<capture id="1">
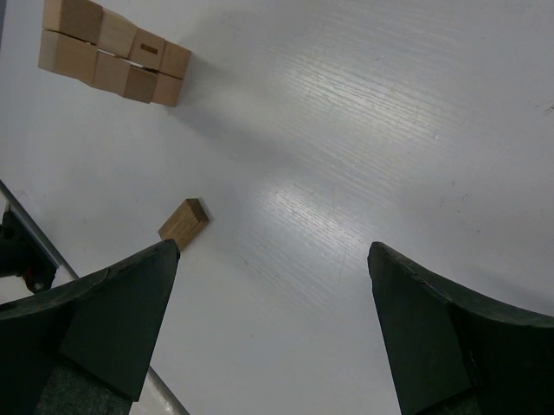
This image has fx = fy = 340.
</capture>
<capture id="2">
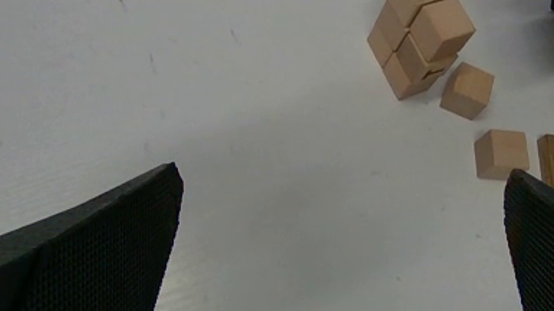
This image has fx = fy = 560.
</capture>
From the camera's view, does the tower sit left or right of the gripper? Right.
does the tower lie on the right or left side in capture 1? Left.
